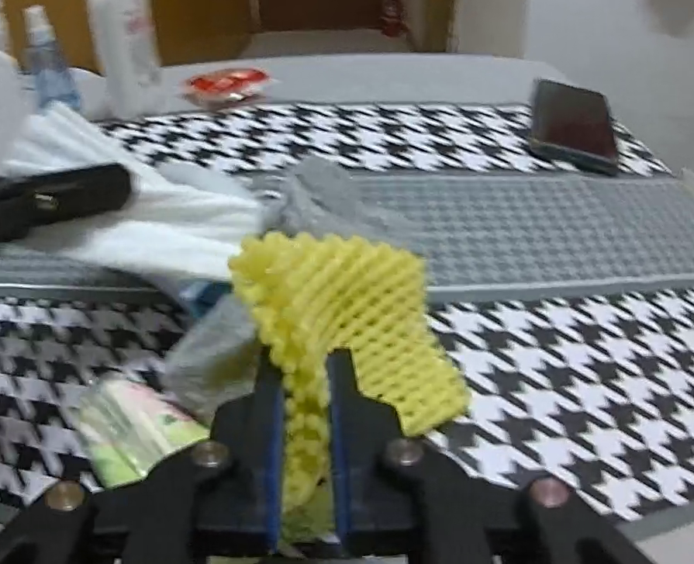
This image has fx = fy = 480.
Estimate depth: the small spray bottle at (48,67). Answer in cm. Round it.

38 cm

Determine the distance from the green tissue pack at (137,428) to the small spray bottle at (48,67). Answer in cm. Round it.

43 cm

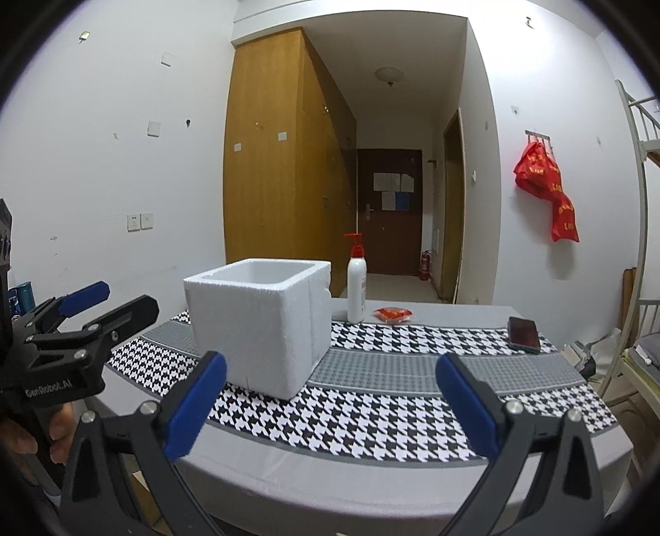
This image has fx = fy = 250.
Estimate depth: the houndstooth tablecloth at (413,429). Answer in cm. Round it.

26 cm

Determine the distance from the little fire extinguisher at (425,264) to the houndstooth tablecloth at (413,429). Answer in cm. Round it.

376 cm

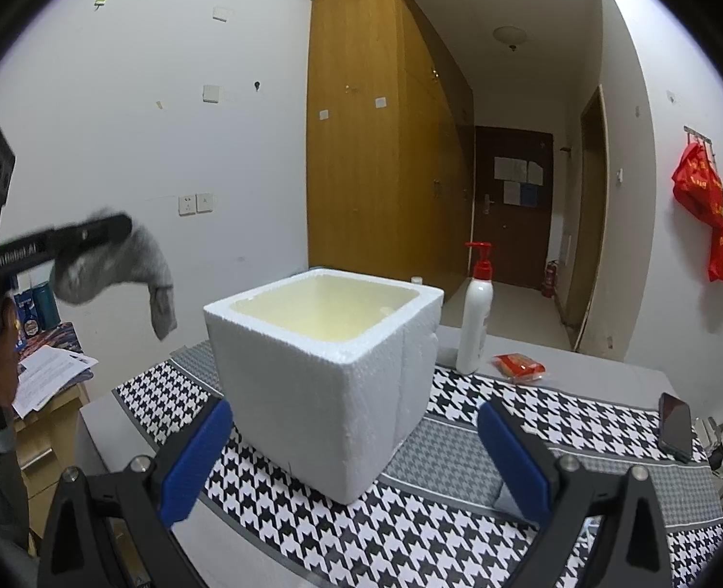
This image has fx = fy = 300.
Estimate depth: the bench at (594,372). Answer in cm. Round it.

40 cm

Determine the distance from the spot at pixel (514,373) to the bench at (594,372). Answer in cm. Round it.

20 cm

